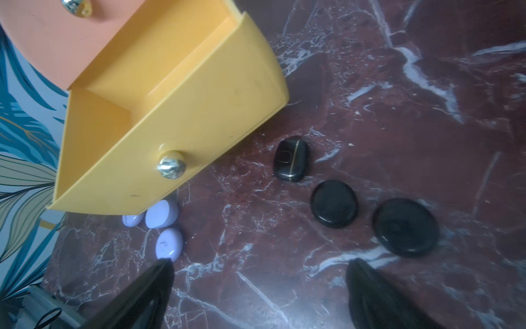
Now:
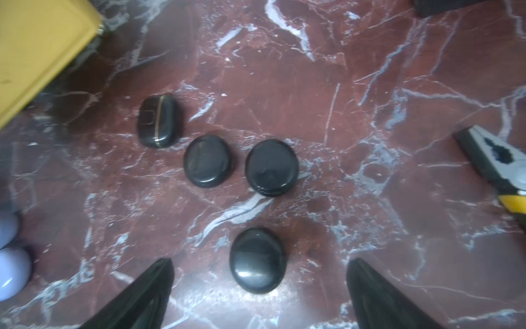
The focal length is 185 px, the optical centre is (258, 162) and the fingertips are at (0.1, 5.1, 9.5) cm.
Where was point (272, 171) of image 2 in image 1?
[409, 233]
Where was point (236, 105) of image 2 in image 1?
[363, 156]
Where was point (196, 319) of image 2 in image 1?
out of view
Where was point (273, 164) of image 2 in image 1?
[409, 226]
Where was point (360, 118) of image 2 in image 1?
out of view
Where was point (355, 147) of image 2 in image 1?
[521, 229]
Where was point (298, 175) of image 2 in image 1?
[436, 242]
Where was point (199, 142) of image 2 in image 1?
[327, 185]
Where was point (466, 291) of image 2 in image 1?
out of view
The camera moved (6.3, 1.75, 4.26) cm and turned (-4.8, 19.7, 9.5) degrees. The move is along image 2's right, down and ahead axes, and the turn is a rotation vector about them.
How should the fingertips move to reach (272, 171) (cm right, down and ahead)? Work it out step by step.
Same point in image 1: (409, 233)
Lens distortion: small
With the camera's turn undone = (409, 233) rotated by (4.8, -19.7, -9.5) degrees = (328, 189)
Parallax in x = 328 - 272 = 56 px
Pixels from centre = 328 - 258 = 70 px
Depth = (focal length * move right - pixels from centre * move ahead) / parallax = (185 * 6.3 - 70 * 4.26) / 56 = (1165.5 - 298.2) / 56 = 867.3 / 56 = 15.5 cm
Right of the camera = (x - centre x) * depth / focal length = (272 - 258) * 15.5 / 185 = 1.2 cm
Down from the camera = (y - centre y) * depth / focal length = (171 - 162) * 15.5 / 185 = 0.8 cm
From the fingertips = (right, down, depth) - fingertips = (1.2, 0.8, 15.5) - (0.1, 5.1, 9.5) = (1.1, -4.3, 6.0) cm
Between the fingers? no
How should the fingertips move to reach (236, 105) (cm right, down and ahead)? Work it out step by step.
Same point in image 1: (363, 156)
Lens distortion: small
With the camera's turn undone = (363, 156) rotated by (4.8, -19.7, -9.5) degrees = (288, 131)
Parallax in x = 288 - 236 = 52 px
Pixels from centre = 288 - 258 = 30 px
Depth = (focal length * move right - pixels from centre * move ahead) / parallax = (185 * 6.3 - 30 * 4.26) / 52 = (1165.5 - 127.8) / 52 = 1037.7 / 52 = 20.0 cm
Right of the camera ≈ -2.4 cm
Down from the camera ≈ -5.7 cm
From the fingertips = (right, down, depth) - fingertips = (-2.4, -5.7, 20.0) - (0.1, 5.1, 9.5) = (-2.5, -10.8, 10.5) cm
Between the fingers? no
